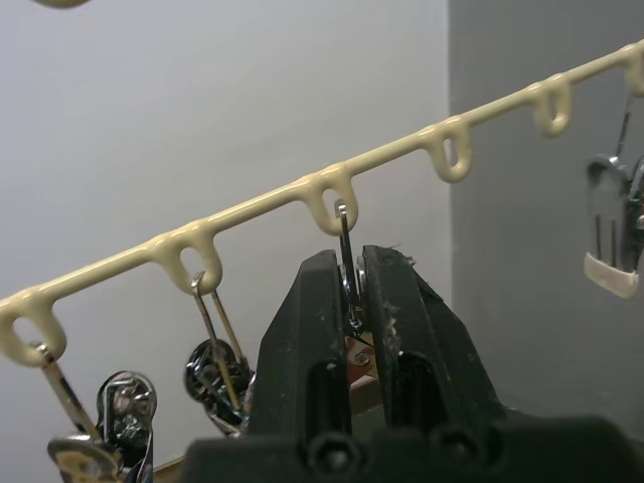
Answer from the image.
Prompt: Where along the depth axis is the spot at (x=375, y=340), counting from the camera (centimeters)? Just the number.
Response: 7.6

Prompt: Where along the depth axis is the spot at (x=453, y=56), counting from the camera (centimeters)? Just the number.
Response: 79.7

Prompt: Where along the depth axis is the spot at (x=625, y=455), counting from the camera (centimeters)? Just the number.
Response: 4.6

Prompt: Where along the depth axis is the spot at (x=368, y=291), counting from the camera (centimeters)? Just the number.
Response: 8.7

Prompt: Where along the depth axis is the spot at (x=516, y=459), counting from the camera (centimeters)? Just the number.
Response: 4.6

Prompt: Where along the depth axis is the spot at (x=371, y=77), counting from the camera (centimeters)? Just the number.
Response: 79.1

